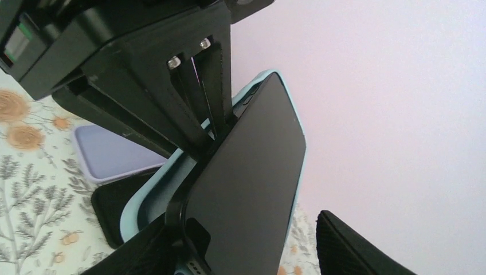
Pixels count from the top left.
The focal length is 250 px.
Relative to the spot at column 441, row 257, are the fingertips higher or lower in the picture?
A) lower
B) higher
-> B
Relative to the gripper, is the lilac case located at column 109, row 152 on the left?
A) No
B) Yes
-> B
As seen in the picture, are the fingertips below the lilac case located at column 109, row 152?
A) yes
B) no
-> A
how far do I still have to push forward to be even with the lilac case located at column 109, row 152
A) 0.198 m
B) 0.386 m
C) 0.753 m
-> A
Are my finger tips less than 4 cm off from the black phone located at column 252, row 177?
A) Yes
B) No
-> A
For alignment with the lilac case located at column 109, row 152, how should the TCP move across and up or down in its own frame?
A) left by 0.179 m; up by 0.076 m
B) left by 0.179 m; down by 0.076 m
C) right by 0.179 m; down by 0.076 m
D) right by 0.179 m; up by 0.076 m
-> B
